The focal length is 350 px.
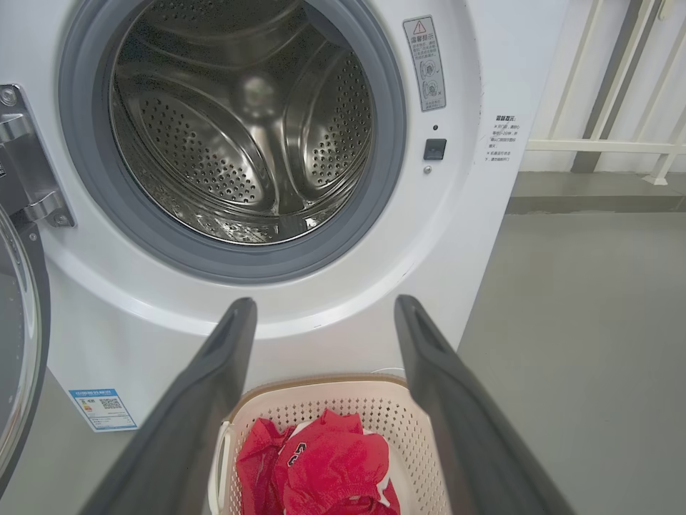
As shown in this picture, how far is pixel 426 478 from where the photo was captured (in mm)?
478

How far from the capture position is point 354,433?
18.26 inches

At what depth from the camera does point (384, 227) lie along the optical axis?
0.43 metres

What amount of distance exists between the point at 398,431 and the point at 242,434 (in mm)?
249

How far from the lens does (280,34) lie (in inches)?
23.73

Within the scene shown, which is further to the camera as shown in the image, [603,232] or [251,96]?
[603,232]

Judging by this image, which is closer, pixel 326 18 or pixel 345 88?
pixel 326 18

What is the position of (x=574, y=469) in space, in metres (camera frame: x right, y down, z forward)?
(0.389, 0.355, 0.562)

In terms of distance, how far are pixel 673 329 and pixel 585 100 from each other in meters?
0.95

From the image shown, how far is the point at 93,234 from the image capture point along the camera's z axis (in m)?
0.38

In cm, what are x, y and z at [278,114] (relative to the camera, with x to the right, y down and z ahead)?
(-12.6, -27.7, 68.8)

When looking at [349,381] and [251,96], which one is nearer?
[349,381]

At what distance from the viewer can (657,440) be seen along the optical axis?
0.61 metres

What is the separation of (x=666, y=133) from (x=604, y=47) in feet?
1.55

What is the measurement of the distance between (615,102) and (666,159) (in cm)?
34.5

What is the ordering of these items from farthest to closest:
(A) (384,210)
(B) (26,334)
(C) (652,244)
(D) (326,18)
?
(C) (652,244) > (A) (384,210) > (D) (326,18) > (B) (26,334)

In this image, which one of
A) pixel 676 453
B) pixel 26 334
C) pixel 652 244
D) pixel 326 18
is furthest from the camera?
pixel 652 244

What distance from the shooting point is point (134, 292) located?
0.42 metres

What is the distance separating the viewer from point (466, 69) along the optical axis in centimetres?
34.5

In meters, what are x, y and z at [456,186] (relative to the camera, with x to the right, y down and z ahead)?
(0.130, -0.080, 0.408)

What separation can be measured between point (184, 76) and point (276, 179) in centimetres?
25.4

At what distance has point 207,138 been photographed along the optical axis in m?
0.70

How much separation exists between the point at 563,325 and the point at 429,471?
595 mm
